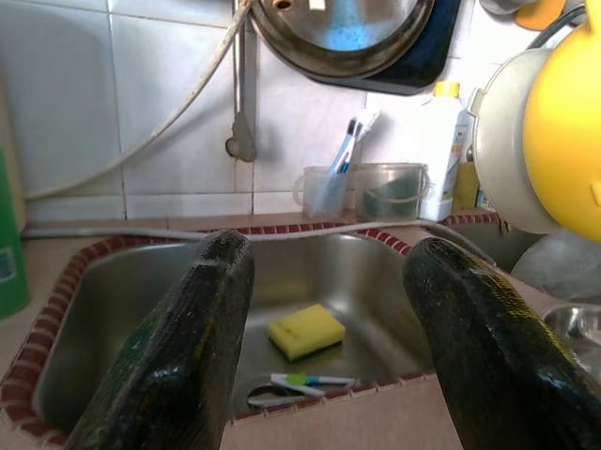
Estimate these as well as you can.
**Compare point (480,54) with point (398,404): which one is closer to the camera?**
point (398,404)

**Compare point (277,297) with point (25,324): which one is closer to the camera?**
point (25,324)

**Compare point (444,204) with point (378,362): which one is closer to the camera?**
point (378,362)

